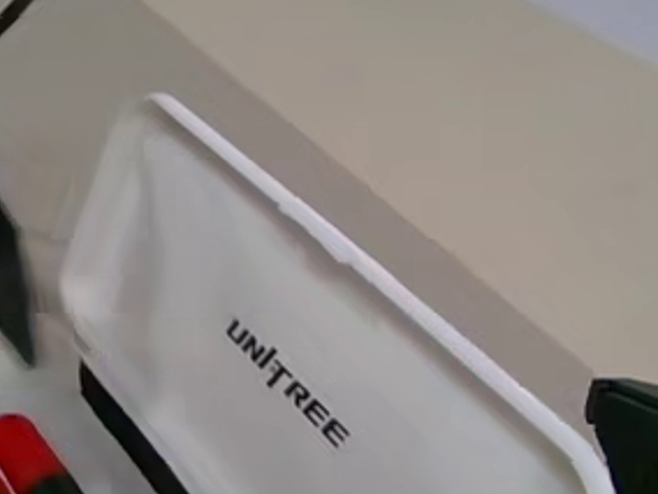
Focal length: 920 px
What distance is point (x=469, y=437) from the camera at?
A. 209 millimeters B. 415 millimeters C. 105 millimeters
A
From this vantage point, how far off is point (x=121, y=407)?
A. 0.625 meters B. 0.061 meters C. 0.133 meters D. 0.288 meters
D
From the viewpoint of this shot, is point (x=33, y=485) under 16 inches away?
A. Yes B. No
A
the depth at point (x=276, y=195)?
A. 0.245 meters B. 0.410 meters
A
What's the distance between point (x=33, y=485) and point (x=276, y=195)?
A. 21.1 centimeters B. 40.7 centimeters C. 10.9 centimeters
C
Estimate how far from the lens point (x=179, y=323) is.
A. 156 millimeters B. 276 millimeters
B
